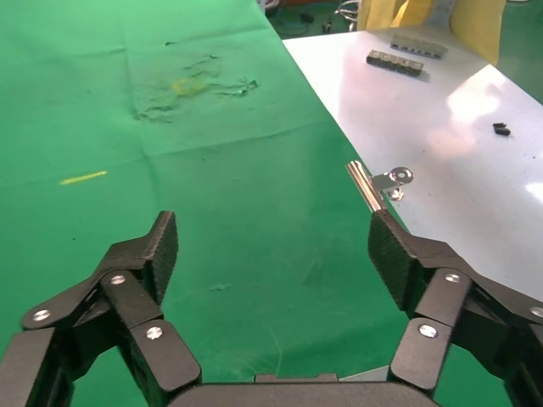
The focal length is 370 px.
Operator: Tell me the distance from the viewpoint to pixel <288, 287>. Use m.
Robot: Somewhere near 0.331m.
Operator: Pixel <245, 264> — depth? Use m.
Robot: 0.342m from the camera.
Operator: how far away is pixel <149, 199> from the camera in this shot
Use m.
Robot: I'd say 0.383m.
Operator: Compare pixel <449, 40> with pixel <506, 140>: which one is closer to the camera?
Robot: Pixel <506, 140> sits closer.
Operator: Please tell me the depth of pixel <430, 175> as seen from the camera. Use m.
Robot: Close to 0.516m.
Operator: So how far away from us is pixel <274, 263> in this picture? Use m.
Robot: Roughly 0.345m from the viewpoint.
